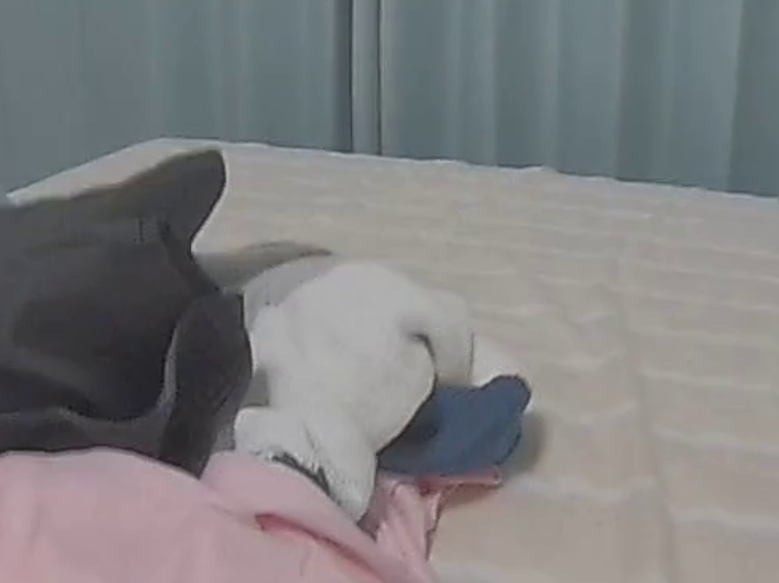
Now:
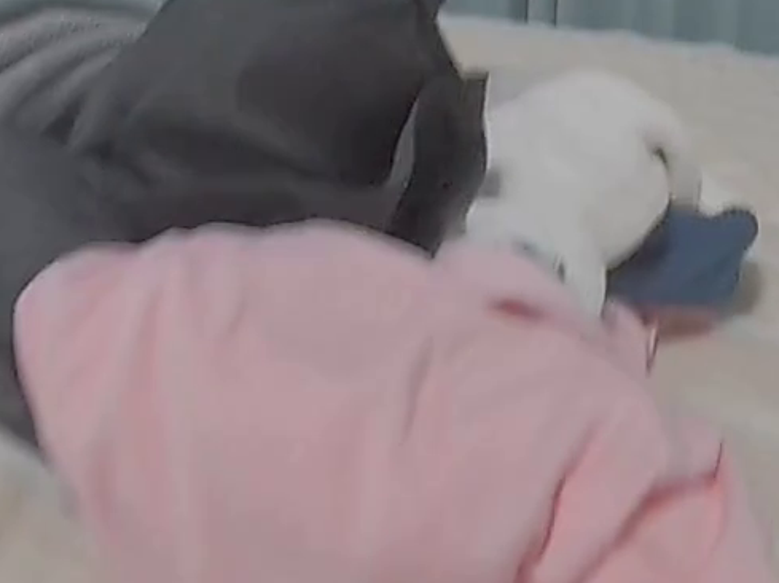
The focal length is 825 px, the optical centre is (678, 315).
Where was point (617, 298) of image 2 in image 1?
[392, 476]
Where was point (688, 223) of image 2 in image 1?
[458, 398]
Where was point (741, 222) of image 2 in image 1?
[512, 388]
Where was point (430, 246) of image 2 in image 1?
[197, 464]
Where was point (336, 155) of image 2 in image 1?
[107, 385]
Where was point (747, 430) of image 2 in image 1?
out of view
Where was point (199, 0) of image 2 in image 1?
out of view
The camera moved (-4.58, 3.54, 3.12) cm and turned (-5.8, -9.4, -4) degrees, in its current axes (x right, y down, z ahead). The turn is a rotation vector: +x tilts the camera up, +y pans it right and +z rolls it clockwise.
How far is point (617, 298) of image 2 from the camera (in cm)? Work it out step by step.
In image 1: (392, 476)
Lens distortion: too large to triangulate
Depth by eye ≈ 35.9 cm
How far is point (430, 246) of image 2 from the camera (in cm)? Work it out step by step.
In image 1: (197, 464)
Lens distortion: too large to triangulate
Depth by eye ≈ 26.9 cm
